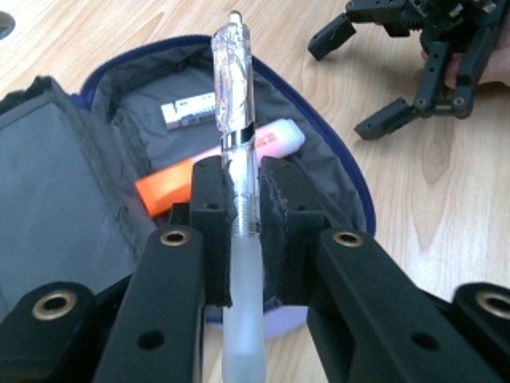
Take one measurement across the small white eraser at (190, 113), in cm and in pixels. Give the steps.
Real size ≈ 2.1 cm
Opposite edges: (187, 97), (193, 124)
Size in pixels = √((193 - 187)² + (124 - 97)²) = 28 px
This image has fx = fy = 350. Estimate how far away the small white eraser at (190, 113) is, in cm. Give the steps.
Distance from the camera = focal length · real size / size in pixels = 350 · 2.1 / 28 = 26.2 cm
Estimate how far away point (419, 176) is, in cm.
26.5
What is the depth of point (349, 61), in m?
0.326
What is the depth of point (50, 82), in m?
0.230
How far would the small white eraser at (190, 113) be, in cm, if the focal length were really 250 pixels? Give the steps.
Distance from the camera = focal length · real size / size in pixels = 250 · 2.1 / 28 = 18.8 cm
